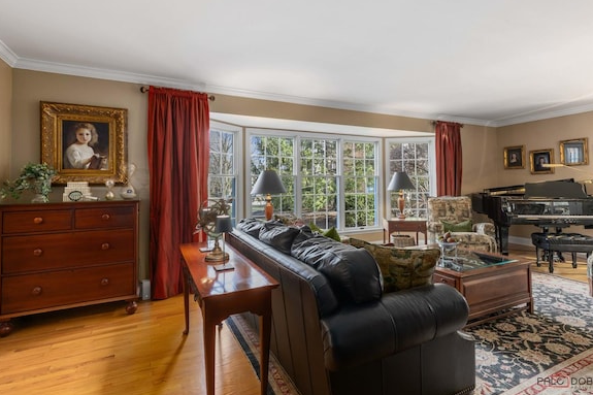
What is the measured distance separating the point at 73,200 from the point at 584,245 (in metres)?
5.97

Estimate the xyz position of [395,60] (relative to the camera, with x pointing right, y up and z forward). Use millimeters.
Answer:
(1012, 1400, 3016)

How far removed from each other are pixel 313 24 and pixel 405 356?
234 cm

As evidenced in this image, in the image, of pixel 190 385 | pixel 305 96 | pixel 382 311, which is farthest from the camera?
pixel 305 96

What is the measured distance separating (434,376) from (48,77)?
4138 millimetres

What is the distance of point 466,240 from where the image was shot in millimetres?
4011

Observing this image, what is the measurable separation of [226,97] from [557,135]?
5563 mm

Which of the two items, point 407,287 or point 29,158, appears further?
point 29,158

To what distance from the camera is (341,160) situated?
17.3ft

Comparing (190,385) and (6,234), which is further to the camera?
(6,234)

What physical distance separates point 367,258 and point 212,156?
324cm

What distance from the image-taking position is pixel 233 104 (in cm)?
391

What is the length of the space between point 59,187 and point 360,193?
13.9 ft

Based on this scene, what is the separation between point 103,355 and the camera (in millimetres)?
2321

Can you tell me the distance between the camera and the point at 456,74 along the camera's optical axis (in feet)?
11.2

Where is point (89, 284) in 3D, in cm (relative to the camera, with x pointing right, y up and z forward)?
(-191, -80, 288)

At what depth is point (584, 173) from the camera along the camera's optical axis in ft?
15.8

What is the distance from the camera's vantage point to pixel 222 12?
2213 millimetres

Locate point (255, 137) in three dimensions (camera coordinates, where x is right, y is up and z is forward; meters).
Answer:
(-0.63, 0.93, 4.67)

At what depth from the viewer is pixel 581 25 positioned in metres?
2.32

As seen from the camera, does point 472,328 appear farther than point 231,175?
No

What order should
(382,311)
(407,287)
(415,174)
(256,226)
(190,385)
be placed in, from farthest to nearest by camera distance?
(415,174)
(256,226)
(190,385)
(407,287)
(382,311)

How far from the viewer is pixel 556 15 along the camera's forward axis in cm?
219
